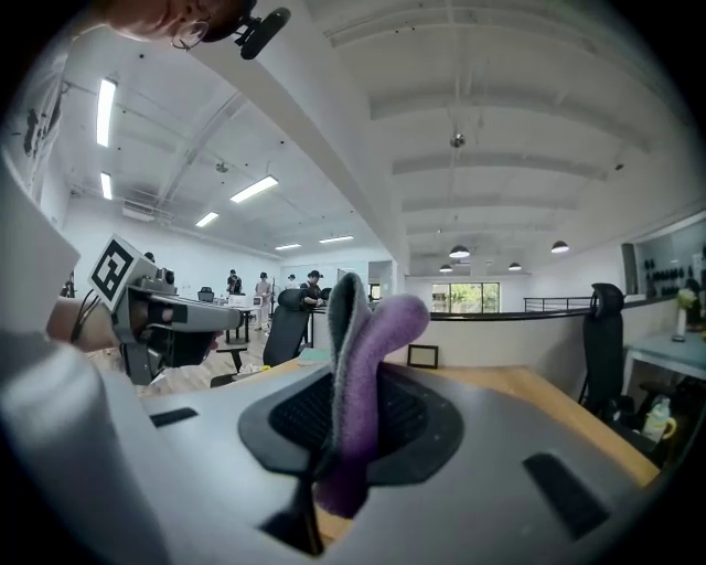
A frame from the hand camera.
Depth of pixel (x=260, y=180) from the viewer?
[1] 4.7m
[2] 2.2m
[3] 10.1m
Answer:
[2]
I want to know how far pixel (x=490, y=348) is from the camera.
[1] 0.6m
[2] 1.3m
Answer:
[1]
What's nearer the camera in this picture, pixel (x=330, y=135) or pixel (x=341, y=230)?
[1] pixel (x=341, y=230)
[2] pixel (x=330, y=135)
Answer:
[2]
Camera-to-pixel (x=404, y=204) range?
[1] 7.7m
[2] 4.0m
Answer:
[2]
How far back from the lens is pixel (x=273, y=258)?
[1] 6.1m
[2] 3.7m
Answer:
[1]
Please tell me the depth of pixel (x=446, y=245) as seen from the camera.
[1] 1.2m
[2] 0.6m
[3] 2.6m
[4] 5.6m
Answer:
[4]
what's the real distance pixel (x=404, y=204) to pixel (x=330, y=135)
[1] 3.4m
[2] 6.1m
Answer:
[1]
